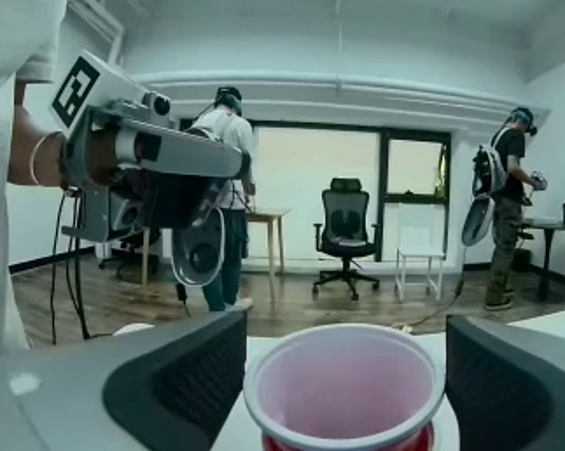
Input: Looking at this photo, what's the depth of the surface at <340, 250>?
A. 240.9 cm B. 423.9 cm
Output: A. 240.9 cm
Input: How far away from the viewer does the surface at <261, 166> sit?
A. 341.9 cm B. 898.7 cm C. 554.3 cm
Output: A. 341.9 cm
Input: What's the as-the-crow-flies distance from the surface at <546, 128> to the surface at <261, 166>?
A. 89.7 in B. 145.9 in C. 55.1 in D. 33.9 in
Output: B. 145.9 in
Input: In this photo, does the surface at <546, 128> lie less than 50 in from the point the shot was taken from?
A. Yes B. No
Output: B. No
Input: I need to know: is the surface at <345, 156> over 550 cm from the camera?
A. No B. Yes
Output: A. No
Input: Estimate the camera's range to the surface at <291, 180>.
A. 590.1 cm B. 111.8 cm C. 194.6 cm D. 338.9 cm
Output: D. 338.9 cm
